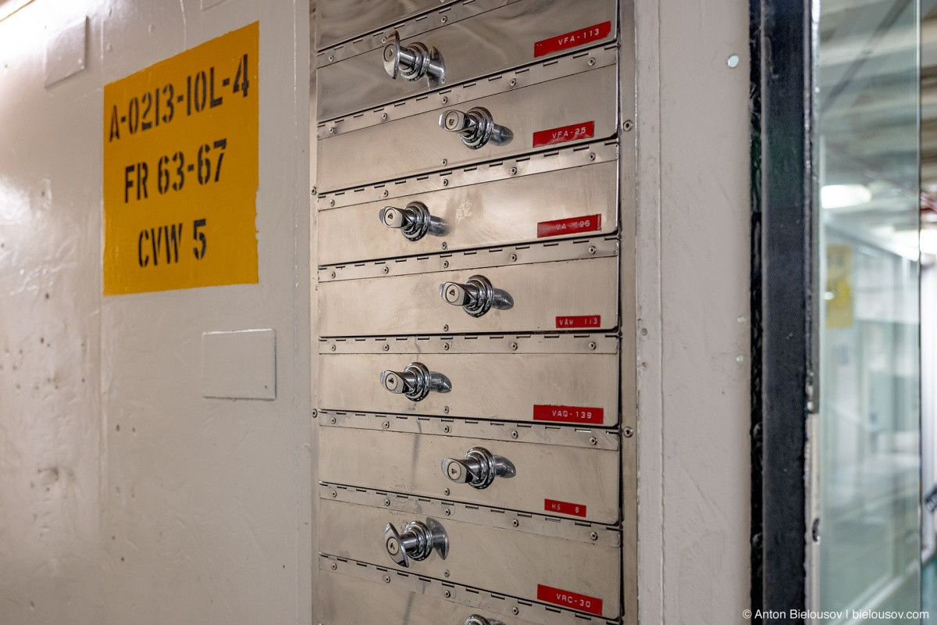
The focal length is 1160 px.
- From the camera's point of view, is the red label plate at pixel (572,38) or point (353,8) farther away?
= point (353,8)
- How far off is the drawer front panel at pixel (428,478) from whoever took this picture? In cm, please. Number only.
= 95.7
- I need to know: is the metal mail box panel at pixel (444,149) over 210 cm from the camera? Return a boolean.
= false
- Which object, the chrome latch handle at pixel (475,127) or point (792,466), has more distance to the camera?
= chrome latch handle at pixel (475,127)
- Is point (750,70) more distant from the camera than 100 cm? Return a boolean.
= false
